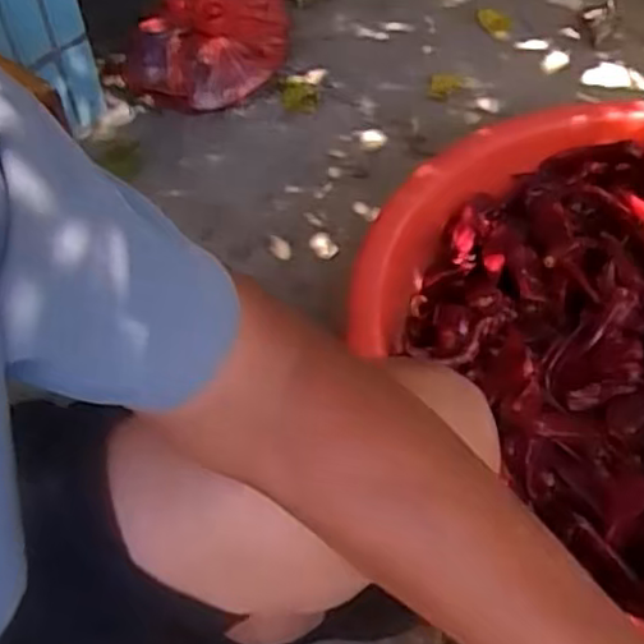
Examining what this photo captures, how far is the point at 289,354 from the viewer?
13.33 inches

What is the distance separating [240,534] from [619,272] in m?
0.501

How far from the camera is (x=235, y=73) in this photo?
1206 mm

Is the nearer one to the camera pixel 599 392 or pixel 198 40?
pixel 599 392

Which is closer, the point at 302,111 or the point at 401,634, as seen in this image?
the point at 401,634

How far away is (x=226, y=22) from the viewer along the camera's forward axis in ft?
3.966

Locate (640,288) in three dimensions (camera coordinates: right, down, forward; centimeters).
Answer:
(28.8, -3.1, 75.8)

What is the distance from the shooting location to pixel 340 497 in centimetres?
32.6

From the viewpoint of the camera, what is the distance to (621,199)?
0.823m

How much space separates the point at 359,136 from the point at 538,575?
953 mm

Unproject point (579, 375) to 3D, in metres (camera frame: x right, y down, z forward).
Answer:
(0.220, 0.044, 0.723)

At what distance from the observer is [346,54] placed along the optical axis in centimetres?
128.9

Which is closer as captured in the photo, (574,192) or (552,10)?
(574,192)

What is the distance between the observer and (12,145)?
0.835 ft

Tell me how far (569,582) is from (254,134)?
100.6 cm

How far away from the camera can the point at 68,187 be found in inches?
10.96

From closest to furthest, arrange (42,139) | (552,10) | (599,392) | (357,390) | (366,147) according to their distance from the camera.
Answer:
(42,139)
(357,390)
(599,392)
(366,147)
(552,10)

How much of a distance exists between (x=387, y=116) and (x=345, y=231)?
0.216 m

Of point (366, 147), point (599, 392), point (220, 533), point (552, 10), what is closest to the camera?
point (220, 533)

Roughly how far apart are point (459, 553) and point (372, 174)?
35.09 inches

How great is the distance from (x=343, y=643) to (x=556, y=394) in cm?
30.6

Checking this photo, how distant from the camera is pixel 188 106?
3.993 feet

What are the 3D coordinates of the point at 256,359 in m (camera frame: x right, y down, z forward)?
(-0.027, 0.015, 0.341)
